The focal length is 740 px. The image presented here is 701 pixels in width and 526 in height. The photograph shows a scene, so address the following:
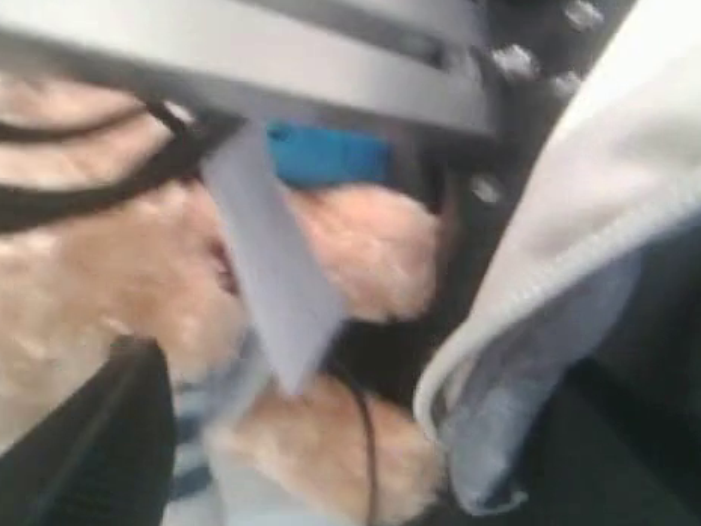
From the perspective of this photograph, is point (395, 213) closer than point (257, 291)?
No

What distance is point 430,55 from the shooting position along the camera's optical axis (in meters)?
0.184

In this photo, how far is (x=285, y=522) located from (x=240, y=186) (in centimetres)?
27.2

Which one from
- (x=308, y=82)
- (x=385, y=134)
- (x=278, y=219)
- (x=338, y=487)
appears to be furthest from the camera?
(x=338, y=487)

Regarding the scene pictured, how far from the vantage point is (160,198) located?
21.1cm

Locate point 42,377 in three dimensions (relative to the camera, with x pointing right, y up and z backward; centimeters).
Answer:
(-7.9, -2.9, -19.3)

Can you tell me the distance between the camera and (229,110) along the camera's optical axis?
12.9cm

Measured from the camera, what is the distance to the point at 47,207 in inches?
4.46

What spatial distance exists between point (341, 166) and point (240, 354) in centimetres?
16.0

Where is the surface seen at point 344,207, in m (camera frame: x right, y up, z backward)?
(-0.003, 0.028, -0.366)

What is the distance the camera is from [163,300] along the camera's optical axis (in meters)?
0.209

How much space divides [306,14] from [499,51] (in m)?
0.073

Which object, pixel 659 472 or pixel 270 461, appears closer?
pixel 659 472

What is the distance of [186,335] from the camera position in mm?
213

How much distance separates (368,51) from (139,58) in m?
0.060

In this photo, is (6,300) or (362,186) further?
(362,186)

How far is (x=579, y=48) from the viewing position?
0.230 meters

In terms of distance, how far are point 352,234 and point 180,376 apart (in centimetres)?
15.8

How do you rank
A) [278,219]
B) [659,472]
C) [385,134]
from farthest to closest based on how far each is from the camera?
[278,219] > [385,134] > [659,472]

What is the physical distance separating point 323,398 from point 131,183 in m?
0.253

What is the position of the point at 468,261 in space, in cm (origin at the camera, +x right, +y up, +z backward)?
(4.5, 0.1, -28.7)

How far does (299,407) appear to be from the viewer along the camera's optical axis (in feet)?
1.179

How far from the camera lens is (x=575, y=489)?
0.098 metres
